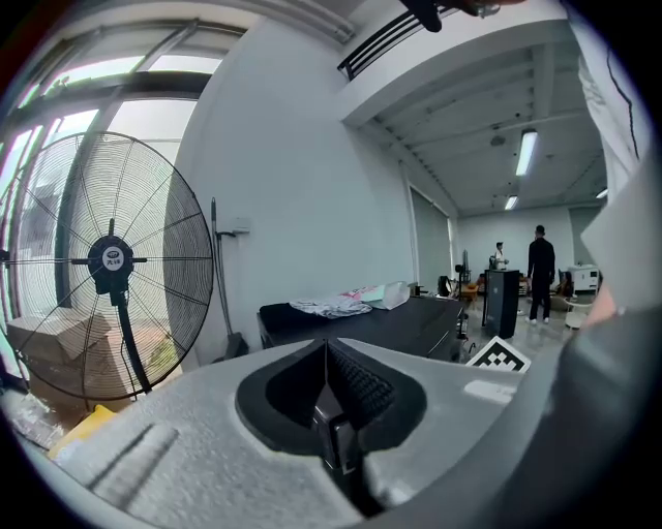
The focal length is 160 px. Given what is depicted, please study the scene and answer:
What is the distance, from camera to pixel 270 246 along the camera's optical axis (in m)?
0.819

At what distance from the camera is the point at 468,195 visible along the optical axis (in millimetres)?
3219

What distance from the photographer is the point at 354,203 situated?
1.250 m

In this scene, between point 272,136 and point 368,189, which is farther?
point 368,189

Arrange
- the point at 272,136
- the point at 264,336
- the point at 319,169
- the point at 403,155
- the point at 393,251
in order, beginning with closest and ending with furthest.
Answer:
the point at 264,336 < the point at 272,136 < the point at 319,169 < the point at 393,251 < the point at 403,155

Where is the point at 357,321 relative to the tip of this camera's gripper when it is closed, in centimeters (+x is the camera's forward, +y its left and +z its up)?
(31.2, -7.4, -11.8)

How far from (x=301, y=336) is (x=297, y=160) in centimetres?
105.0

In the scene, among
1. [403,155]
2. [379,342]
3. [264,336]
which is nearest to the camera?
[379,342]

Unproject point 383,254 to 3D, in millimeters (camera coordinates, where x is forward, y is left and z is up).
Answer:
(1471, -534, 67)

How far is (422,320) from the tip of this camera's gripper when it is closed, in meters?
0.371

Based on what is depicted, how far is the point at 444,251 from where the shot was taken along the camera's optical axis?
3612 millimetres

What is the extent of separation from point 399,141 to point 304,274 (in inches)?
88.25

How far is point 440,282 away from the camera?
3212 mm

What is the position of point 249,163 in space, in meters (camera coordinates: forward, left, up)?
(0.747, 0.446, 0.556)

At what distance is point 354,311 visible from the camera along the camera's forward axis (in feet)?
1.568

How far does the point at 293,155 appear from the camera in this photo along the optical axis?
915 mm

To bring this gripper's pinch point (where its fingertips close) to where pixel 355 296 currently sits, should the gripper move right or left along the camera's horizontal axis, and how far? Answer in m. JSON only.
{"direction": "right", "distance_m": 0.096}

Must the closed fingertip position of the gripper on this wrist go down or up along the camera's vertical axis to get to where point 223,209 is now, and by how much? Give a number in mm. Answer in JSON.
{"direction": "up", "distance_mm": 315}

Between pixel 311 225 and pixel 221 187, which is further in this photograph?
pixel 311 225

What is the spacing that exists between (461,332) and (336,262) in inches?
33.02

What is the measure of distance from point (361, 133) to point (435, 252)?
287.4cm

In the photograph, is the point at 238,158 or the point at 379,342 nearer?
the point at 379,342

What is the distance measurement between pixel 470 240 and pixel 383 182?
448.9cm

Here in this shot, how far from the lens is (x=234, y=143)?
684mm

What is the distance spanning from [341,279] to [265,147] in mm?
1022

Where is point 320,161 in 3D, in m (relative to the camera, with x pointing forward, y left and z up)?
(1.052, 0.062, 0.750)

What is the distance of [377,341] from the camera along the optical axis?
0.302 m
